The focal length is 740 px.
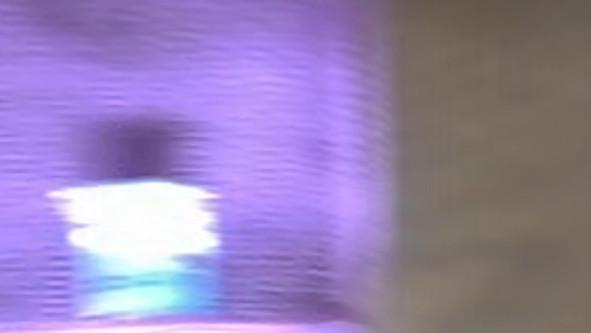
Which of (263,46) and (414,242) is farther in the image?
(414,242)

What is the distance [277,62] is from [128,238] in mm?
51

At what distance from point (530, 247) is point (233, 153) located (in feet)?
0.246

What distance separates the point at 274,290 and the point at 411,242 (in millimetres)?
34

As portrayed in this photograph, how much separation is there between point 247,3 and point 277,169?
3.7 cm

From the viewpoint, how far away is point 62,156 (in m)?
0.154

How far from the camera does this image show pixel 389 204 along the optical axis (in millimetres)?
171

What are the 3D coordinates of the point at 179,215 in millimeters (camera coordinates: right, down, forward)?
(-26, 11, 163)

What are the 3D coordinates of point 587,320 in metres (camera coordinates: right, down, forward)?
(0.072, 0.038, 0.190)

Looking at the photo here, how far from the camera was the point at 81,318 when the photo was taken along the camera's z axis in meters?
0.167

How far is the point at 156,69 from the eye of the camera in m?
0.152

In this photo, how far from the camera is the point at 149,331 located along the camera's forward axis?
0.561 ft

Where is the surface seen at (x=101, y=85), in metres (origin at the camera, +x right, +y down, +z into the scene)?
(-0.041, -0.017, 0.151)

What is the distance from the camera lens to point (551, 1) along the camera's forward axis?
162 millimetres

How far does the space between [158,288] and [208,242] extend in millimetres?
16

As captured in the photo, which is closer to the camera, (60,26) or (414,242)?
(60,26)

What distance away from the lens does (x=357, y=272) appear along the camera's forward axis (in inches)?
6.89

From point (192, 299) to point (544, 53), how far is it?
0.314 ft

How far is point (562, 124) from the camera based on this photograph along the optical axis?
0.172 m

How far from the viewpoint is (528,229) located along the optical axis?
0.179 metres
